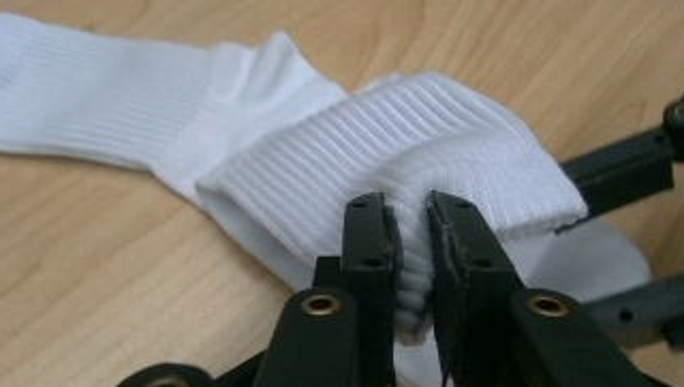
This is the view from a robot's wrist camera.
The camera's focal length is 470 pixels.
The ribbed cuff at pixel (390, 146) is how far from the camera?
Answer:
121 mm
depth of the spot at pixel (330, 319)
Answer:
67 mm
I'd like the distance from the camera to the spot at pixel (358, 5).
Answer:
251 mm
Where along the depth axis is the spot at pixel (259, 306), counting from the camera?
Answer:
157 mm
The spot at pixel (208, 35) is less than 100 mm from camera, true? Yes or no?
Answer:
no
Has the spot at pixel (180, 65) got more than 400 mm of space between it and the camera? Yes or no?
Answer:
no
